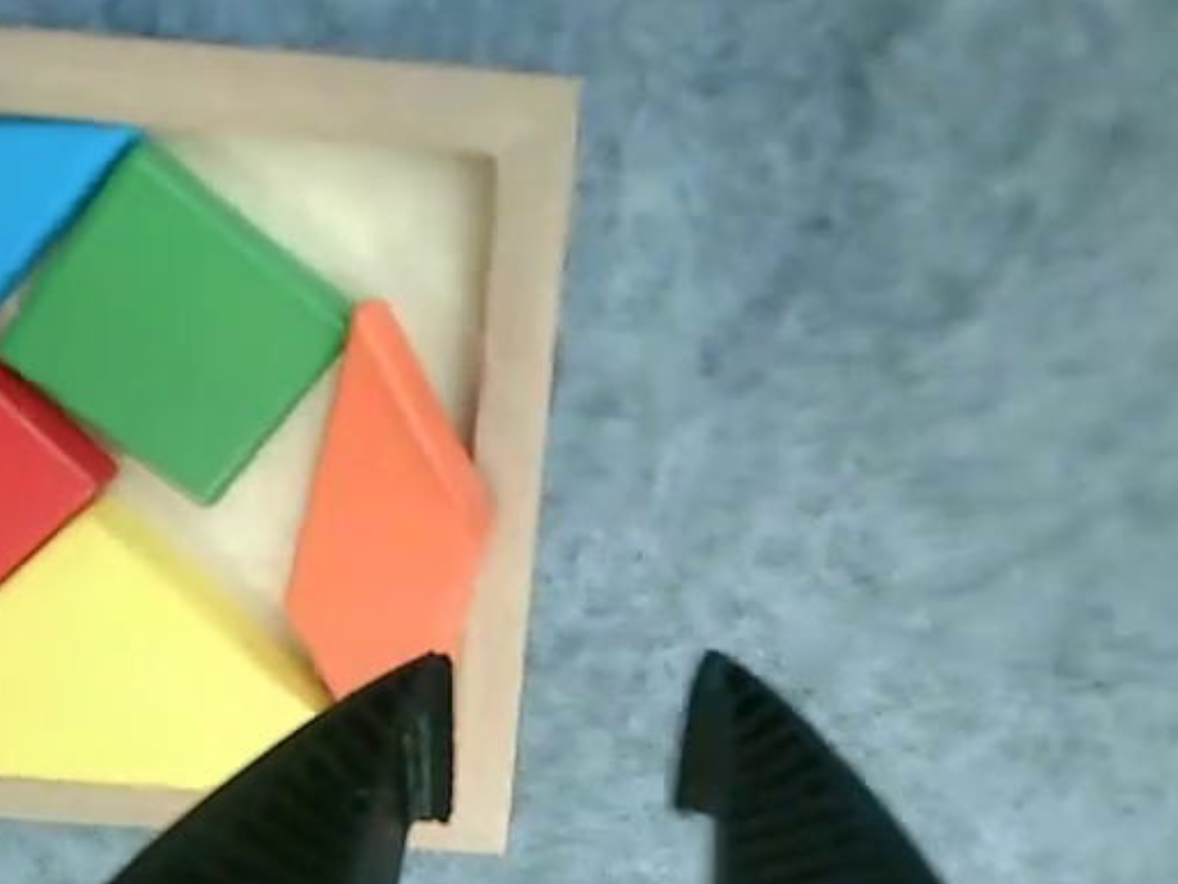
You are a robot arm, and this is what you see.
**Does the green square measure less than 6.2 cm from side to side?
a) No
b) Yes**
b

**Can you tell how far the green square is from the camera?
a) 13 cm
b) 27 cm**
a

